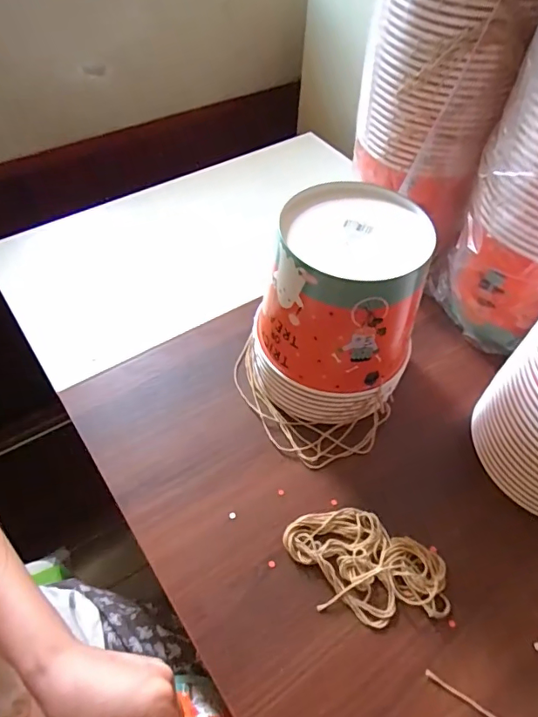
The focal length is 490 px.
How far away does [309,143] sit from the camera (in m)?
0.856

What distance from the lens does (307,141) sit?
0.863 metres

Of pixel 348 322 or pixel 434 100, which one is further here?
pixel 434 100

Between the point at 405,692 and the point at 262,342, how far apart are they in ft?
1.056

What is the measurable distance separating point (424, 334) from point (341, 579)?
12.17 inches

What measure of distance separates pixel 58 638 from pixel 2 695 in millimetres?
115

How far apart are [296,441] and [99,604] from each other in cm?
25.4

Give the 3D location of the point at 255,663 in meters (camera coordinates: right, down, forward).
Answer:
(-0.010, 0.240, 0.370)

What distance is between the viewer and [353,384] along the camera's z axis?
0.463 m

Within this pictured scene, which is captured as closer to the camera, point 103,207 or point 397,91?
point 397,91

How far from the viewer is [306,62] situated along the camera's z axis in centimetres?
110.9

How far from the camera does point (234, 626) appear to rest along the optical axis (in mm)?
386

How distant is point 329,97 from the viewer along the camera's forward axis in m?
1.156

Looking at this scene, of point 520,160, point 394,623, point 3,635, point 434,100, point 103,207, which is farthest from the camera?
point 103,207

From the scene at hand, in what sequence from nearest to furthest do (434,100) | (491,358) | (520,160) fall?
(520,160) → (434,100) → (491,358)

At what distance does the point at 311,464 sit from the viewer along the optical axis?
476mm

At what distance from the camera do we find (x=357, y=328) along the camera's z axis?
409mm

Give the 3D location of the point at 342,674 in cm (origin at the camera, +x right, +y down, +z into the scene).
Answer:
(5.7, 24.7, 36.9)

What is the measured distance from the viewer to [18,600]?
31.4 cm

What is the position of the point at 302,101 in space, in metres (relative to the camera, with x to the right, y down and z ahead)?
(0.074, -0.585, 1.141)

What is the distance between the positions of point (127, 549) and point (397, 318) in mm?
1209

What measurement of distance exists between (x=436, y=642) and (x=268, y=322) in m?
0.308
